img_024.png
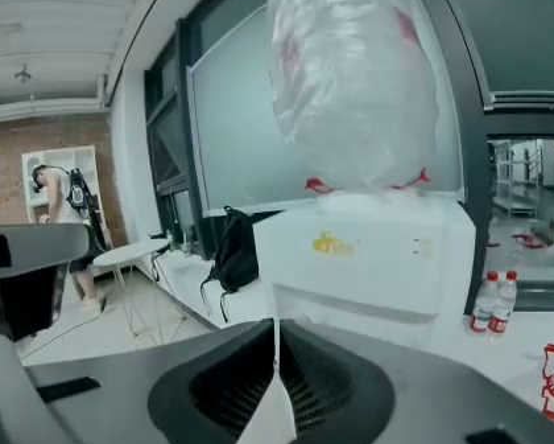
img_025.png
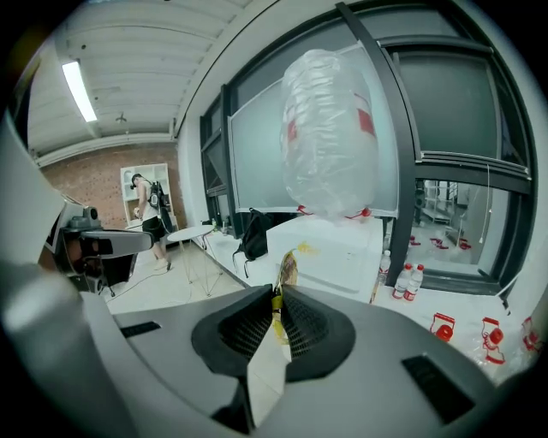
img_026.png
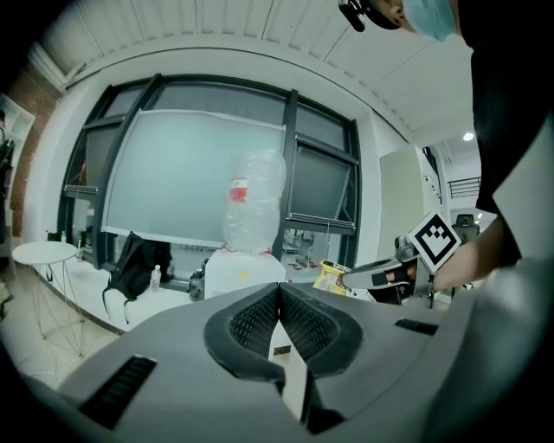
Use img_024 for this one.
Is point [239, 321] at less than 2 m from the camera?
Yes
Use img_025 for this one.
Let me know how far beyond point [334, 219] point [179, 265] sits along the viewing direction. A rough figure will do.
Approx. 1.5 m
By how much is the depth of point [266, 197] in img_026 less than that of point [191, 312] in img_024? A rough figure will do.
1.0 m
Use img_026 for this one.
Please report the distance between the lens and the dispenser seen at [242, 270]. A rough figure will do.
Approx. 0.5 m
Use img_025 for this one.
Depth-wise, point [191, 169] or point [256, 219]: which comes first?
Point [256, 219]
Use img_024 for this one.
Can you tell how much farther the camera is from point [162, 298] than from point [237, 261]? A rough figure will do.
Approx. 0.7 m
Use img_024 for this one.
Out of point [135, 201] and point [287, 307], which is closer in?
Point [287, 307]
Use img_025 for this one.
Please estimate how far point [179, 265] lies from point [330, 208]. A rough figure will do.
Approx. 2.5 m
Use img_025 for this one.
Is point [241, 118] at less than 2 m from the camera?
Yes
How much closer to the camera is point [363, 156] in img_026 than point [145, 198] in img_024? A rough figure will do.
0.7 m
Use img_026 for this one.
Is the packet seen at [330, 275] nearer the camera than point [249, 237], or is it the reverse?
The packet seen at [330, 275]
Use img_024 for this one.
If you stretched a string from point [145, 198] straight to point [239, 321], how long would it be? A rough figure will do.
Approx. 1.9 m
